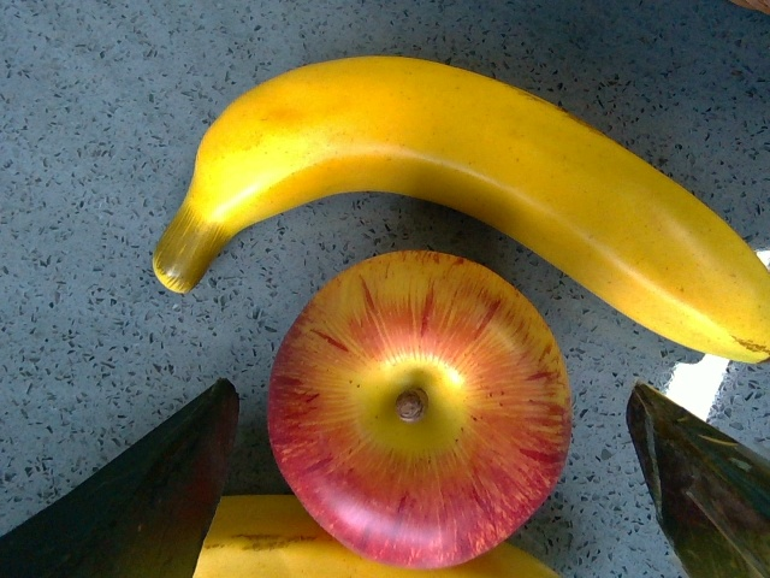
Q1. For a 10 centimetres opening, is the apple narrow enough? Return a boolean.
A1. True

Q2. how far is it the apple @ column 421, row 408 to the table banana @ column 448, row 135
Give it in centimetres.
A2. About 8.2 centimetres, straight-line.

